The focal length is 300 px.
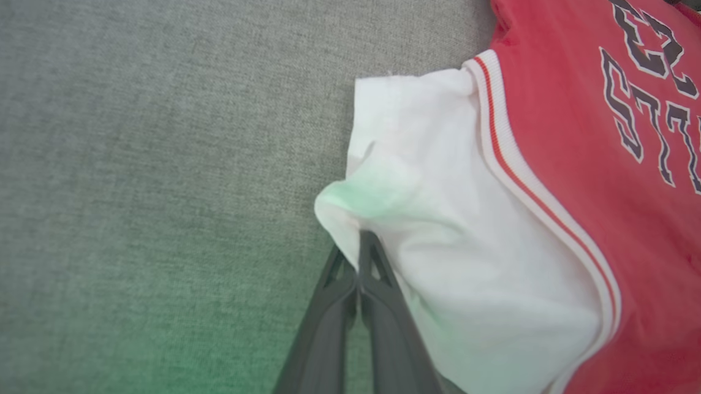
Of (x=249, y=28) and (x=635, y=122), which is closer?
(x=249, y=28)

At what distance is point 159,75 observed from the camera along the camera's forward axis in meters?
0.099

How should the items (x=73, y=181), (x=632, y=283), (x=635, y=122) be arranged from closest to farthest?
(x=73, y=181) < (x=632, y=283) < (x=635, y=122)

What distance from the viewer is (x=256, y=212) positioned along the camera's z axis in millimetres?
100

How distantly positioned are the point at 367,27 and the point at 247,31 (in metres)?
0.048

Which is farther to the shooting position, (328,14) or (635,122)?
(635,122)

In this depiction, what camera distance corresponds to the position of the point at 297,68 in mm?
111

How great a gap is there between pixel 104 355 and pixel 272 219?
61 mm

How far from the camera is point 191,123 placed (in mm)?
99

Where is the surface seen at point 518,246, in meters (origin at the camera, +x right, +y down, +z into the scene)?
(0.062, 0.018, 0.108)

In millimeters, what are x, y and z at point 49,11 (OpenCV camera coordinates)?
(-100, -62, 95)

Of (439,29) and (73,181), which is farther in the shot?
(439,29)

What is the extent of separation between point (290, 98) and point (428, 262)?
2.93 inches

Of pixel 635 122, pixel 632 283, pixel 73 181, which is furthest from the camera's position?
pixel 635 122

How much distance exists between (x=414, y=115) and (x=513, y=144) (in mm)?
45

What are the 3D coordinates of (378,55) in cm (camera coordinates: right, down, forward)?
(1.2, -5.8, 12.2)

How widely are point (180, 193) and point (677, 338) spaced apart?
0.661 ft

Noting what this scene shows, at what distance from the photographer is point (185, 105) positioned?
10.0cm

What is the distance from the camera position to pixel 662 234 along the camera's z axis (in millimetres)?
137

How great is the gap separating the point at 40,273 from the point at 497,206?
0.485 ft

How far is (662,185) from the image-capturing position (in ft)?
0.495

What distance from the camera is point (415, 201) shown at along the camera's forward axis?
3.82 inches

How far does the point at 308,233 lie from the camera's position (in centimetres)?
10.3
